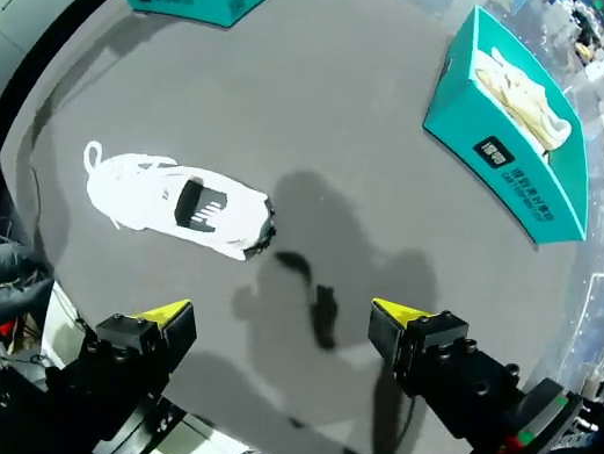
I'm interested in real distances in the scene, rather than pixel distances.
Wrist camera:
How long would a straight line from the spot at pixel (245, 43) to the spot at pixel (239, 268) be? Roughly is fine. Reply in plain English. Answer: Approximately 38 cm.
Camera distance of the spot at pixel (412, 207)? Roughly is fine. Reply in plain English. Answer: Estimated at 34 cm.
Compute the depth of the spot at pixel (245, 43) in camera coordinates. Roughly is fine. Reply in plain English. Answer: Estimated at 34 cm.
